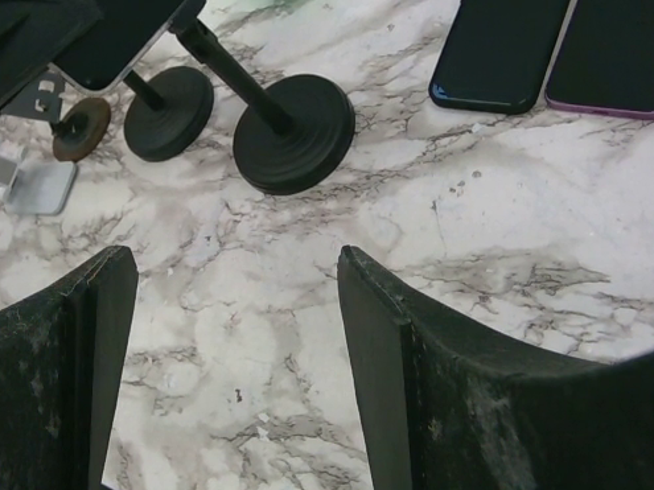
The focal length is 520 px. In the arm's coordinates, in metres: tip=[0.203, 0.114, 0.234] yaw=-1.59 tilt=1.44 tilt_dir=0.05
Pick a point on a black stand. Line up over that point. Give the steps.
Black stand: at (295, 134)
Going straight down, the gripper lands at: (434, 387)
Error right in the picture ≈ -0.071 m
Error up in the picture ≈ 0.208 m
Picture right, in the arm's axes = (cos(yaw), sin(yaw)) = (cos(-1.59), sin(-1.59)) = (-0.019, -1.000)
Picture up, in the arm's axes = (-sin(yaw), cos(yaw)) = (1.000, -0.019)
Move = error right × picture right + error up × picture up = -0.071 × (-0.019, -1.000) + 0.208 × (1.000, -0.019) = (0.209, 0.067) m
Target = tip + move = (0.203, 0.114) + (0.209, 0.067) = (0.412, 0.181) m
Distance to move = √(0.209² + 0.067²) = 0.219 m
Lined up before moving (within 0.02 m)? 0.219 ≥ 0.02, so no
